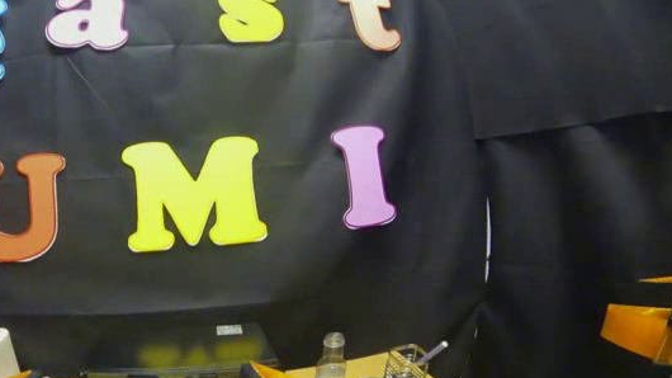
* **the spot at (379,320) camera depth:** 106 centimetres.
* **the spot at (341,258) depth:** 102 centimetres.
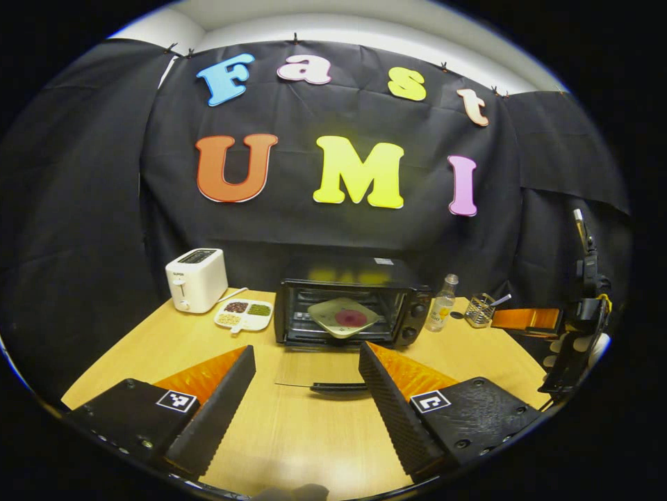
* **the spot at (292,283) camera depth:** 40 centimetres.
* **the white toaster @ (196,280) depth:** 47 centimetres.
